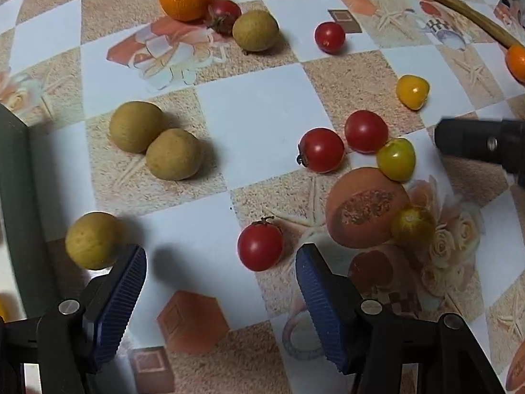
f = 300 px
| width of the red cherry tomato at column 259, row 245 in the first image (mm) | 21 |
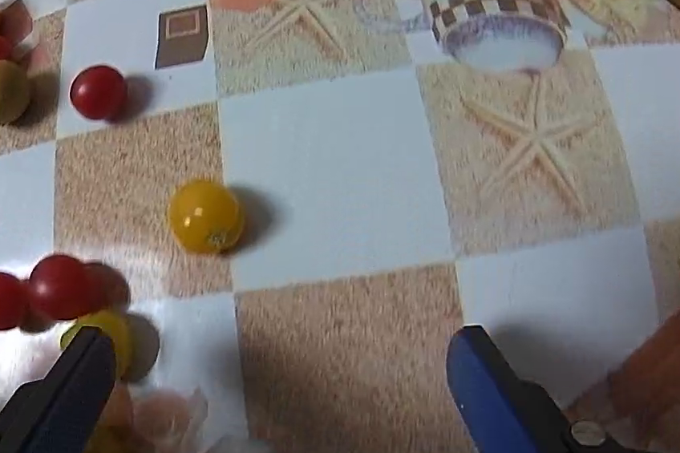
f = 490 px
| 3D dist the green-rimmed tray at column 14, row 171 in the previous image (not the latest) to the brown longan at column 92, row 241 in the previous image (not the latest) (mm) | 67 |
